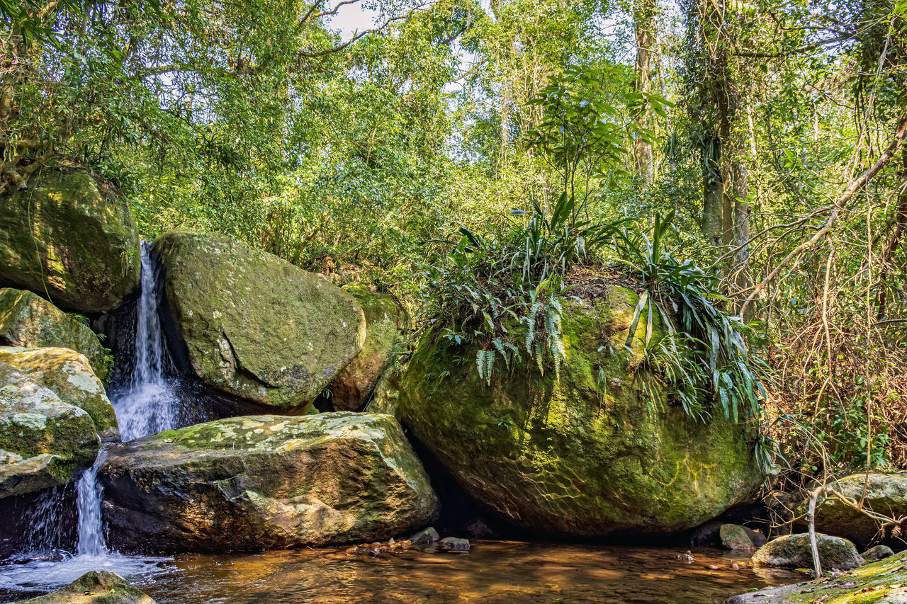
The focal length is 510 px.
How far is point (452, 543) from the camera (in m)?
4.320
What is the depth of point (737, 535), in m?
4.332
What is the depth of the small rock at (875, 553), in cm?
356.6
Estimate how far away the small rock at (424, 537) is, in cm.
444.9
